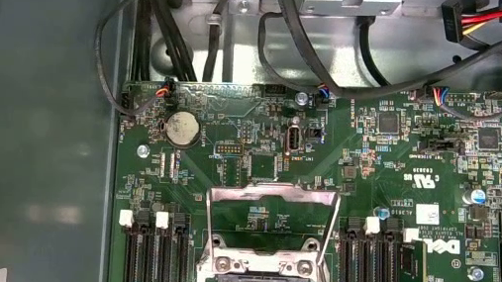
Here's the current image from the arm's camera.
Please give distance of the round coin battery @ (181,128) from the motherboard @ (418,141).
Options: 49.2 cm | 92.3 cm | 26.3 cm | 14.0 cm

14.0 cm

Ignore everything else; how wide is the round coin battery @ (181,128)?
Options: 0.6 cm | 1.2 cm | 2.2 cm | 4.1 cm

2.2 cm

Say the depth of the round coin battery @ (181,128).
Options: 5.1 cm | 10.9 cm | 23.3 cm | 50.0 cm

23.3 cm

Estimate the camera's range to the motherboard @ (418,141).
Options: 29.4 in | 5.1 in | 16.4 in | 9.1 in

9.1 in

